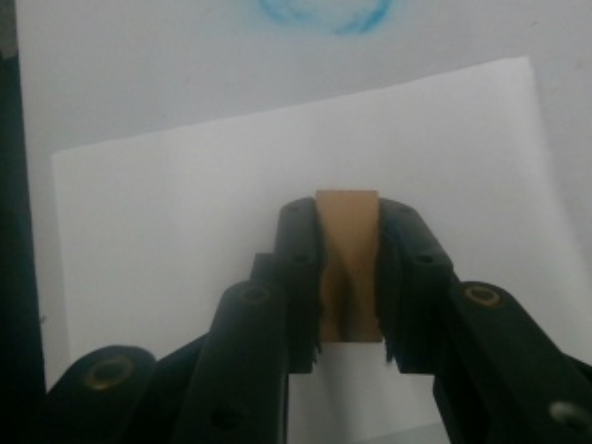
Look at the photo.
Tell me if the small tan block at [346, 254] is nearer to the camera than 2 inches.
Nope.
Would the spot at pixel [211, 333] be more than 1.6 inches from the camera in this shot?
Yep.
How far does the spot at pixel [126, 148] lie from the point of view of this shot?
5.0 inches.
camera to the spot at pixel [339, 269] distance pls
3.7 inches.
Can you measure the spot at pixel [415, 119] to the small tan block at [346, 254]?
2.3 inches.
